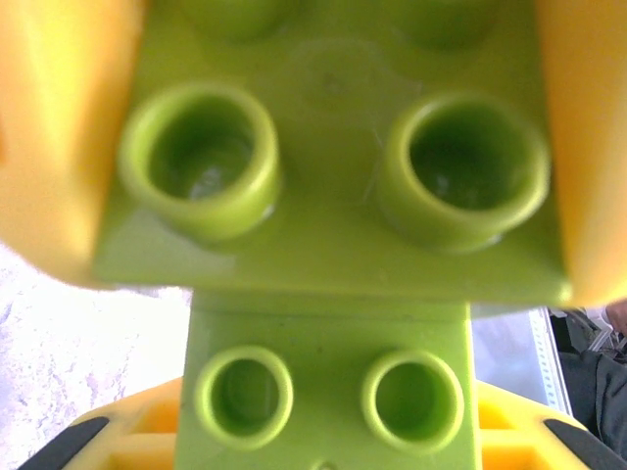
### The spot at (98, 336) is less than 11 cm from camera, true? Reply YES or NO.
NO

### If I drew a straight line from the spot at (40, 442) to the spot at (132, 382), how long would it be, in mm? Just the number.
37

